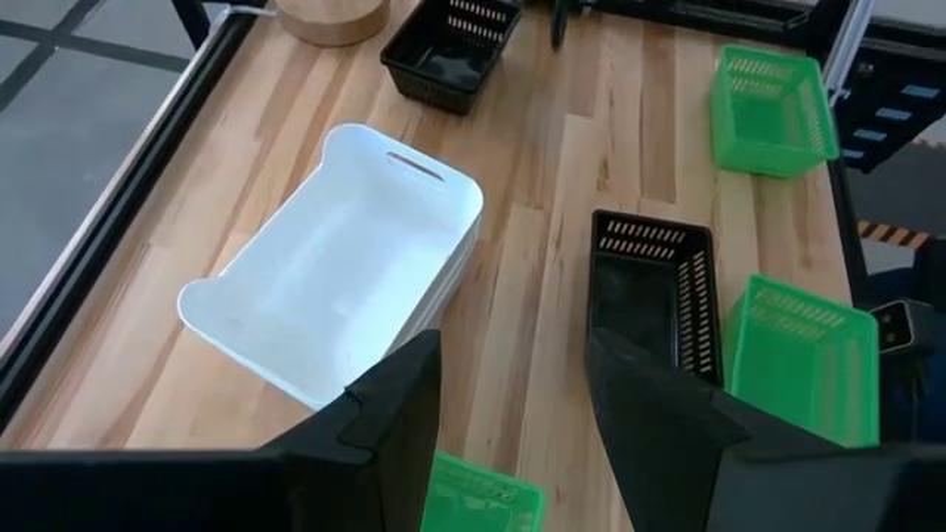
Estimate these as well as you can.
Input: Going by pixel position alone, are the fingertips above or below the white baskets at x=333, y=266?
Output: The fingertips appear below the white baskets at x=333, y=266 in the photo.
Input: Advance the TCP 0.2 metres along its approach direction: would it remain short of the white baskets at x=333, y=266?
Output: yes
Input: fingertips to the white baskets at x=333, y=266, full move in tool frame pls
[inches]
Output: The gripper should go 5.5 inches left, 3.4 inches down and 12.0 inches forward.
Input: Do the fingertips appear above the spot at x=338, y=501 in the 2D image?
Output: Yes.
